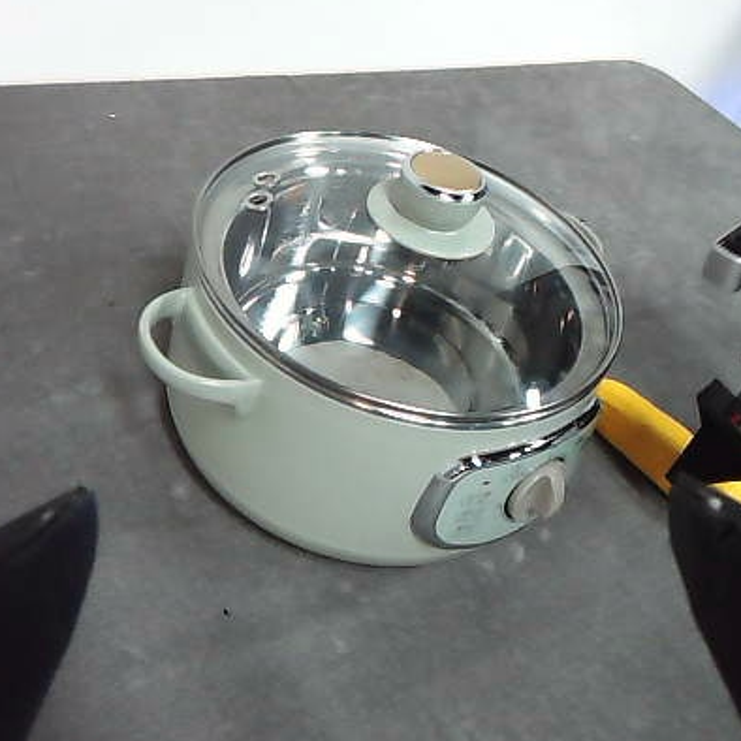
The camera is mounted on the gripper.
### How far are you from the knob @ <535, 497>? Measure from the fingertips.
31.3 cm

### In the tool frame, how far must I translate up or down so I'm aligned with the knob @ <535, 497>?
down: 15.5 cm

